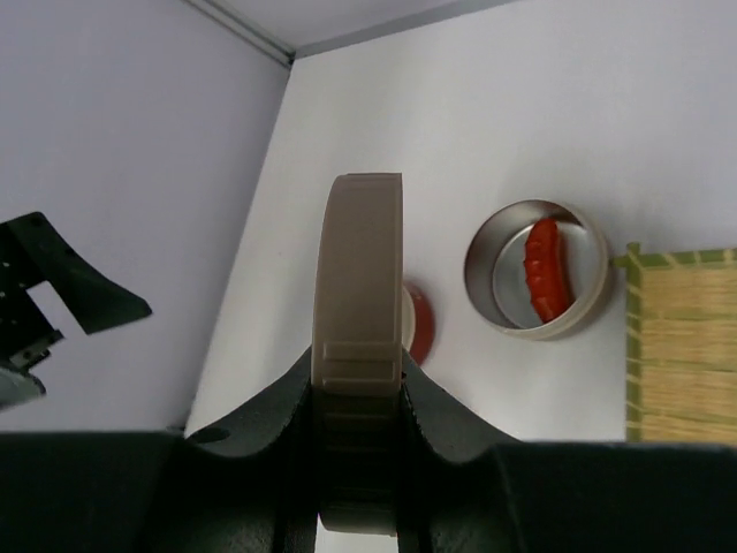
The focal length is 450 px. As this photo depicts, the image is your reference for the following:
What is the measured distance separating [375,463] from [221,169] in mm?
792

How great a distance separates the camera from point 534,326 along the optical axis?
1.274ft

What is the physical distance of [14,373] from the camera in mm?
247

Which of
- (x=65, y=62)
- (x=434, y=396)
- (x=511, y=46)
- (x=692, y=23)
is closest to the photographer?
(x=434, y=396)

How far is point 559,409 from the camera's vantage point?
36.7 centimetres

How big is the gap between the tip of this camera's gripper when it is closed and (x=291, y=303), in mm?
507

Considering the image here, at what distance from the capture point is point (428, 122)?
0.538m

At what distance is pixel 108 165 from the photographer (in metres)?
0.686

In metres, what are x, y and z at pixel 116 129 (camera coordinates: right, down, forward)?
(-0.384, -0.230, 0.682)

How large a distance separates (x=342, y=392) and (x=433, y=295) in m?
0.385

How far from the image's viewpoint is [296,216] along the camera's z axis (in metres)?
0.683

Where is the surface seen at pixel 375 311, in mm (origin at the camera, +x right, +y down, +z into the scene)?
(2, 7, 104)

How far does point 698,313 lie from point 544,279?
0.349 feet

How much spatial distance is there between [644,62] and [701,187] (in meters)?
0.126

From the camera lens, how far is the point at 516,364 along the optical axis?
0.401m

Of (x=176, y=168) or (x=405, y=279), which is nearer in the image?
(x=405, y=279)

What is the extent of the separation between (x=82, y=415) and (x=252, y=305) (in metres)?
0.345

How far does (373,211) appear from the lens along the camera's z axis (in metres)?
0.116

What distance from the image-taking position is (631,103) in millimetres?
380

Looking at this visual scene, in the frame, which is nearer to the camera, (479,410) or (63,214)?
(479,410)

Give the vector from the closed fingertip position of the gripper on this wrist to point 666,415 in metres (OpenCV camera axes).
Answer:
(0.211, 0.074, 0.162)

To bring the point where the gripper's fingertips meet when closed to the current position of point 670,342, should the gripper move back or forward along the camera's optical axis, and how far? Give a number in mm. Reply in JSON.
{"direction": "forward", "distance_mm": 169}

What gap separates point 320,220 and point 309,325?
0.149 meters

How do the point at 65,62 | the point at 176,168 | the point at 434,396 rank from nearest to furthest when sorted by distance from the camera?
the point at 434,396 → the point at 65,62 → the point at 176,168

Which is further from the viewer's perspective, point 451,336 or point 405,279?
point 405,279

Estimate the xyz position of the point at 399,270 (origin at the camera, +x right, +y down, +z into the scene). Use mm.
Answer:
(7, -2, 108)

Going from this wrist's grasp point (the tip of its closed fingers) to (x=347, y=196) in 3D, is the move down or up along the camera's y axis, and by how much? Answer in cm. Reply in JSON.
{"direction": "up", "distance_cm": 4.2}
